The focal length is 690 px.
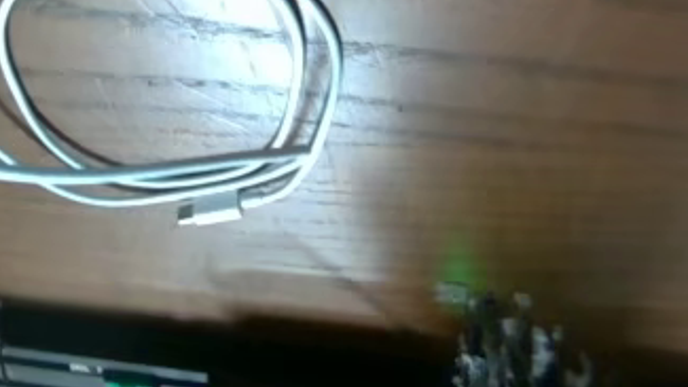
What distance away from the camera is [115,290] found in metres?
0.272

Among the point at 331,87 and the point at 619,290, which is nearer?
the point at 331,87

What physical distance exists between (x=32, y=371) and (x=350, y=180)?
169mm

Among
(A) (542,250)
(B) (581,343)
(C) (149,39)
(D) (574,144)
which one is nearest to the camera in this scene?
(C) (149,39)

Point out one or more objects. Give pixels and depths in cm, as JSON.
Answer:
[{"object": "white coil", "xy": [142, 58], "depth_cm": 19.3}]

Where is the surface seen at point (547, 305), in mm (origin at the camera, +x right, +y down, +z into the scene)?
(68, 38, 260)

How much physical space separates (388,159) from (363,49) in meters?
0.041

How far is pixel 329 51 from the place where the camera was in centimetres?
19.0

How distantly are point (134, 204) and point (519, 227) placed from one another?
0.128 m

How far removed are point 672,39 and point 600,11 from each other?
2.0cm

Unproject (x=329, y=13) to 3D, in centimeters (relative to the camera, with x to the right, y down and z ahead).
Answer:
(-0.4, -4.8, 18.2)

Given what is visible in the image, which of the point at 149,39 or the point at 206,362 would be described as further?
the point at 206,362

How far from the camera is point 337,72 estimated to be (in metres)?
0.195

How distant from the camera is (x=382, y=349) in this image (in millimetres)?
285

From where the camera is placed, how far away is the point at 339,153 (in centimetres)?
21.6

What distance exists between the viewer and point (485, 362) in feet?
0.294

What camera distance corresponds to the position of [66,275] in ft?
0.877

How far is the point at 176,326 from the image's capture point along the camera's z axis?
0.286 metres
